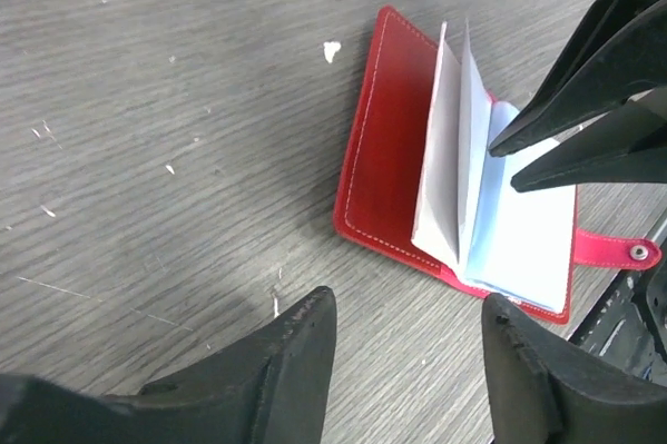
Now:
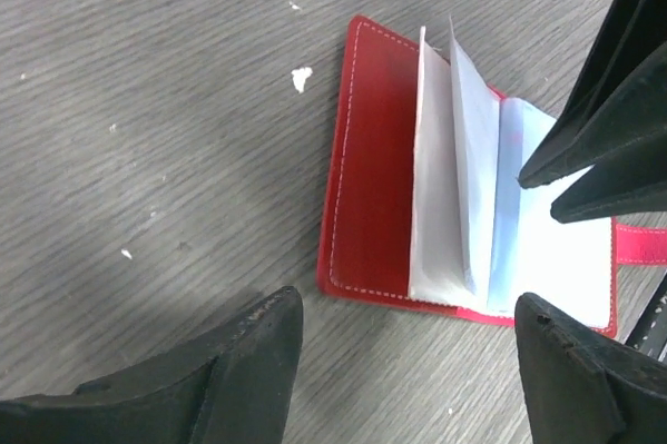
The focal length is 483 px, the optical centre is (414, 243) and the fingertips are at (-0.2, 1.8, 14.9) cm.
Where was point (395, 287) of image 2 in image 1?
[396, 240]
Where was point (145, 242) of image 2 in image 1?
[186, 162]
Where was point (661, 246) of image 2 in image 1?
[612, 251]
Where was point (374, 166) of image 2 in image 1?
[389, 135]
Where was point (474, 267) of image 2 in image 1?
[461, 240]
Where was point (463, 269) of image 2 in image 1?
[454, 240]
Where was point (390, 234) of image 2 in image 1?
[396, 193]
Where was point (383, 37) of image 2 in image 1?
[405, 28]
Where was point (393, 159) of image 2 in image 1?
[405, 133]
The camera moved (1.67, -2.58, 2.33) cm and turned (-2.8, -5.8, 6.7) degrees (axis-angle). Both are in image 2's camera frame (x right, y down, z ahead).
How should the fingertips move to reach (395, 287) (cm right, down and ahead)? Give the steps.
Match in image 1: (396, 240)
Lens distortion: small
Corrected for the turn = (396, 240) rotated by (2.8, 5.8, -6.7) degrees = (443, 216)
Disparity in y = 216 - 287 = -71 px
Pixels from centre = 216 - 243 = -27 px
Depth = (focal length * move down - pixels from centre * move ahead) / disparity = (483 * (-2.58) - (-27) * 2.33) / (-71) = (-1246.14 - (-62.91)) / (-71) = -1183.23 / (-71) = 16.7 cm
Right of the camera = (x - centre x) * depth / focal length = (395 - 414) * 16.7 / 483 = -0.7 cm
Down from the camera = (y - centre y) * depth / focal length = (287 - 243) * 16.7 / 483 = 1.5 cm
Offset = (right, down, depth) - fingertips = (-0.7, 1.5, 16.7) - (-0.2, 1.8, 14.9) = (-0.5, -0.3, 1.8) cm
Between the fingers? maybe
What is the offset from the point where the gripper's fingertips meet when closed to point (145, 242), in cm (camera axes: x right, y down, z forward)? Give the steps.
Match in image 1: (186, 162)
Lens distortion: small
Corrected for the turn = (186, 162) rotated by (2.8, 5.8, -6.7) degrees = (233, 165)
Disparity in x = 233 - 145 = 88 px
Pixels from centre = 233 - 414 = -181 px
Depth = (focal length * move right - pixels from centre * move ahead) / disparity = (483 * 1.67 - (-181) * 2.33) / 88 = (806.61 - (-421.73)) / 88 = 1228.34 / 88 = 14.0 cm
Right of the camera = (x - centre x) * depth / focal length = (145 - 414) * 14.0 / 483 = -7.8 cm
Down from the camera = (y - centre y) * depth / focal length = (242 - 243) * 14.0 / 483 = 0.0 cm
Offset = (right, down, depth) - fingertips = (-7.8, 0.0, 14.0) - (-0.2, 1.8, 14.9) = (-7.6, -1.8, -0.9) cm
Between the fingers? no
